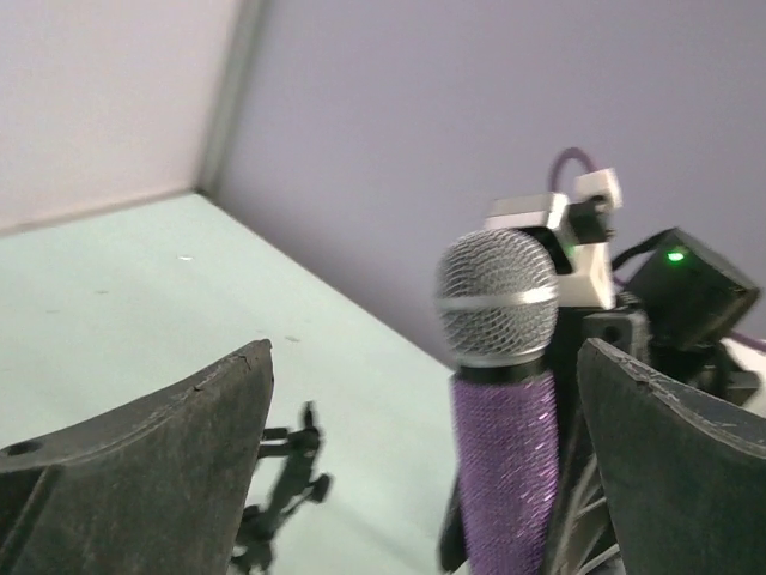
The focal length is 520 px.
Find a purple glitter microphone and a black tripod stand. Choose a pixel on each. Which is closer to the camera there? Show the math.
Purple glitter microphone: pixel (496, 270), depth ≈ 19.3 cm
Black tripod stand: pixel (302, 488), depth ≈ 37.2 cm
Compare the depths: 19.3 < 37.2
Answer: purple glitter microphone
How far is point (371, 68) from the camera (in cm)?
77.1
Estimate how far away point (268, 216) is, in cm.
92.9
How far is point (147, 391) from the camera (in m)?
0.551
